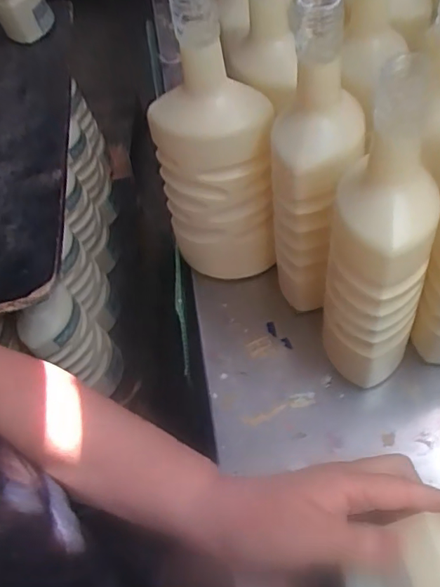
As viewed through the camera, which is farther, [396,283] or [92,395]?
[92,395]

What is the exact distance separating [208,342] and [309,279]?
0.375 feet

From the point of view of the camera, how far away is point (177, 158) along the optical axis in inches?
16.53

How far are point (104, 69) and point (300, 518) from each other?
5.338 feet

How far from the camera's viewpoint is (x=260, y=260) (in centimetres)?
50.6

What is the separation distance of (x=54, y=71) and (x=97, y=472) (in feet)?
1.999

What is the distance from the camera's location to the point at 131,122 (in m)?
1.666

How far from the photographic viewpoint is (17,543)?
9.86 inches

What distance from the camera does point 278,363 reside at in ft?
1.506

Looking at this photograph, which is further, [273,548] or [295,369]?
[295,369]

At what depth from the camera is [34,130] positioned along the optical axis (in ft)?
2.219

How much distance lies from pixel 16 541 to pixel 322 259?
0.984 ft

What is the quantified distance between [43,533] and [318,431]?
0.230 metres

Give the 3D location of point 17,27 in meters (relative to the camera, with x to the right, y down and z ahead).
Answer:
(-0.264, -0.348, 0.757)

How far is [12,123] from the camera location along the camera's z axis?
69.1 cm

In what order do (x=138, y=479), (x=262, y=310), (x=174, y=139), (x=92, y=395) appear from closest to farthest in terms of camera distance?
(x=138, y=479), (x=92, y=395), (x=174, y=139), (x=262, y=310)

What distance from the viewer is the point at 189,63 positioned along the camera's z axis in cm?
37.6

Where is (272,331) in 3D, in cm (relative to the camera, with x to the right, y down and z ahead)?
(5.3, 4.0, 48.7)

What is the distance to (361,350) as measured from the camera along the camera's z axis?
15.17 inches

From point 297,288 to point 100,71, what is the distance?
139.4 centimetres

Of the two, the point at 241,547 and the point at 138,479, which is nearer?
the point at 241,547

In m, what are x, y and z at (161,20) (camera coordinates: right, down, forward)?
(-0.078, -0.390, 0.803)

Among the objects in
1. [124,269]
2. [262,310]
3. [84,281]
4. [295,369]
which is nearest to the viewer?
[295,369]
